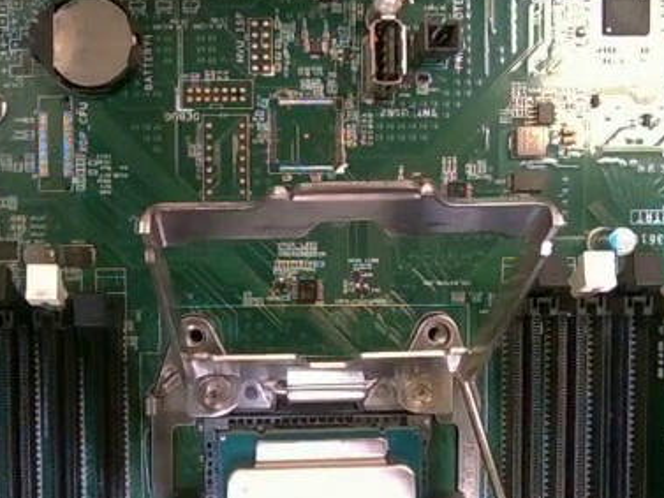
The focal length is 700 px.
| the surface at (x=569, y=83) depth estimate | 0.168 m. |
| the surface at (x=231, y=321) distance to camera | 0.158 m. |
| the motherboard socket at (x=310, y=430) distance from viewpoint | 0.153 m. |
